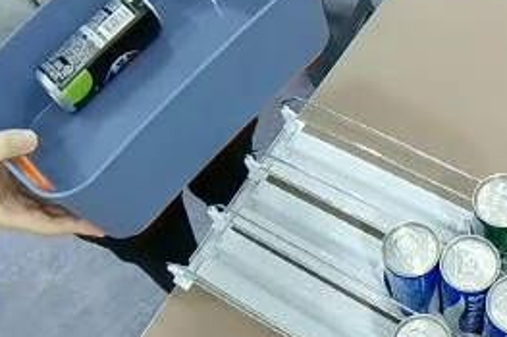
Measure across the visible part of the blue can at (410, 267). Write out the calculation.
Real size: about 4.6 cm
Edge pixels: (384, 266), (437, 269)
Size in the image = sqrt((437 - 384)^2 + (269 - 266)^2) = 53 px
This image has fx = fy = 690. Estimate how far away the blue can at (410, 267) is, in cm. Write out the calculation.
Depth = focal length * real size / size in the image = 690 * 4.6 / 53 = 59.9 cm
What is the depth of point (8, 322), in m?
1.824
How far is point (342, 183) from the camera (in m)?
0.778
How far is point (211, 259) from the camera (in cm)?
77.1
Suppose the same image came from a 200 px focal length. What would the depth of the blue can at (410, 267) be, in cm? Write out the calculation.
Depth = focal length * real size / size in the image = 200 * 4.6 / 53 = 17.4 cm
